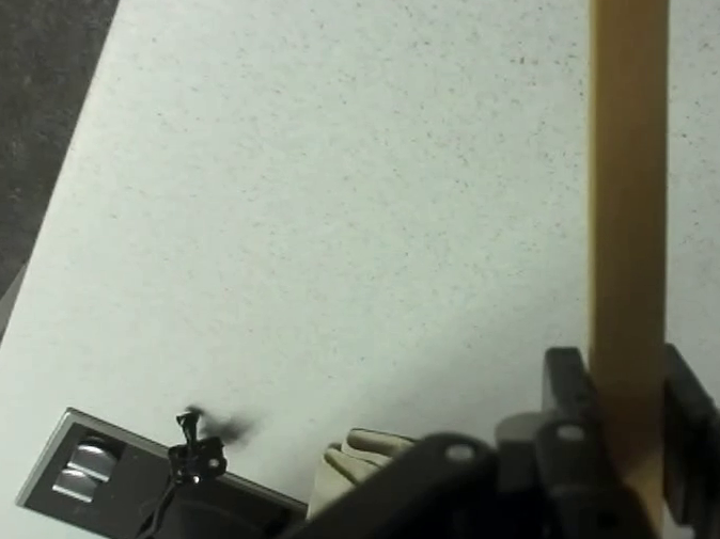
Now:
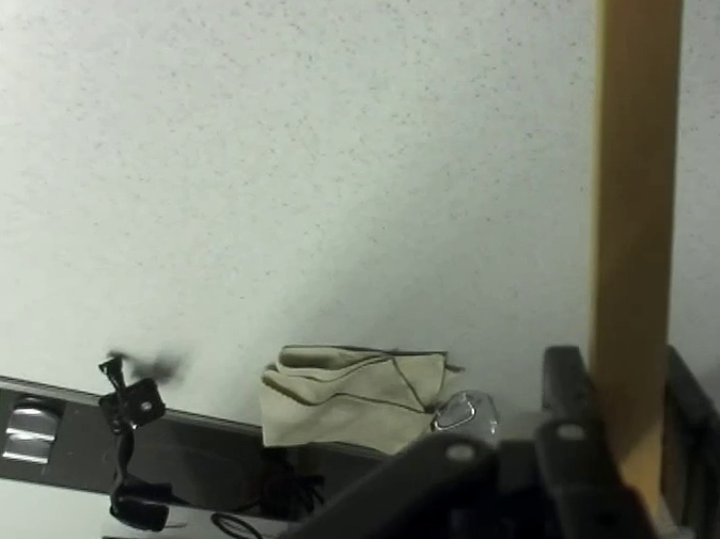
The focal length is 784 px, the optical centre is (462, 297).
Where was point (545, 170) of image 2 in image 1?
hidden
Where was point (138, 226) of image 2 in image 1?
[262, 297]
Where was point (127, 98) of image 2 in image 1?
[298, 190]
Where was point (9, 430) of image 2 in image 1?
[68, 464]
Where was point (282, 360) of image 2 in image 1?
[348, 441]
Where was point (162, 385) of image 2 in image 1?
[227, 446]
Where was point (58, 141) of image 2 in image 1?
[223, 215]
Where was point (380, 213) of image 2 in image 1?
[483, 322]
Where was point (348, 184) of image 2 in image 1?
[463, 291]
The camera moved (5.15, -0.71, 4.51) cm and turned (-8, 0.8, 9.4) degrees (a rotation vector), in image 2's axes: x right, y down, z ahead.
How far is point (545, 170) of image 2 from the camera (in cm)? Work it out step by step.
In image 1: hidden, so can't triangulate
Depth ≈ 42.9 cm
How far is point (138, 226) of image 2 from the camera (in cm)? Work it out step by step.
In image 1: (262, 297)
Lens distortion: small
Without the rotation = (262, 297) rotated by (8, -0.8, -9.4) degrees = (243, 221)
Shift in x = 243 − 138 = 105 px
Pixels from centre = 243 − 462 = -219 px
Depth = (focal length × move right − pixels from centre × move ahead) ÷ shift = (784 × 5.15 − (-219) × 4.51) ÷ 105 = (4037.6 − (-987.69)) ÷ 105 = 5025.29 ÷ 105 = 47.9 cm
